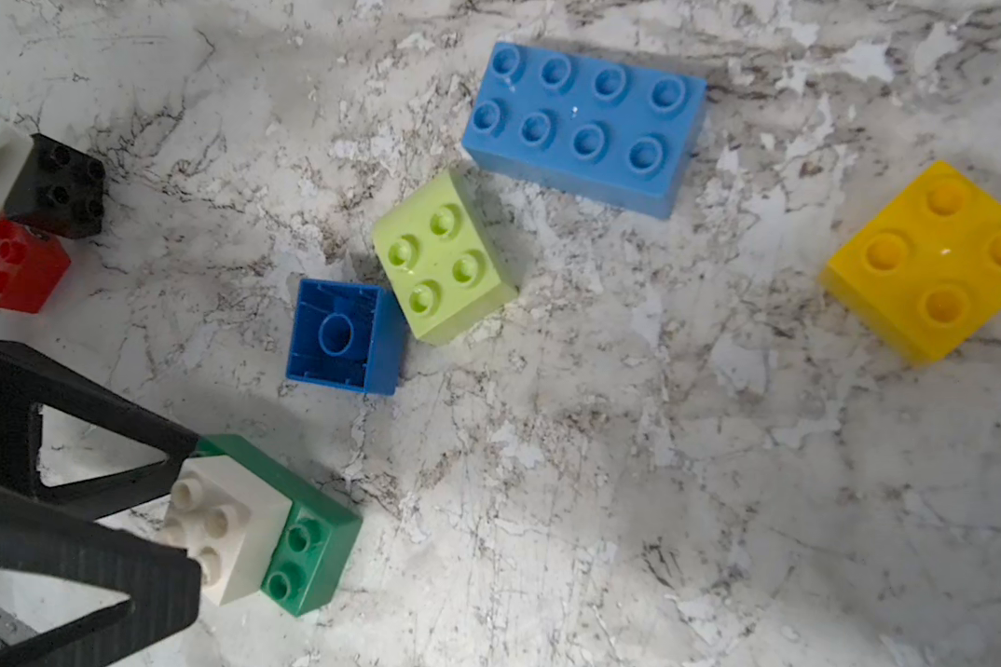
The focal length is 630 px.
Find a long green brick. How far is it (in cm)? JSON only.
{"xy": [318, 555], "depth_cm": 20.2}
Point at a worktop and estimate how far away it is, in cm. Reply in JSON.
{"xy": [793, 541], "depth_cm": 16.7}
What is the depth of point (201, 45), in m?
0.268
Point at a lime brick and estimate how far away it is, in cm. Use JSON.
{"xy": [444, 257], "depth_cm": 19.3}
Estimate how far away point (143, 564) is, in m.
0.131
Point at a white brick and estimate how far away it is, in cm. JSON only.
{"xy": [225, 527], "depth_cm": 19.4}
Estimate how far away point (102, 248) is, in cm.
28.2
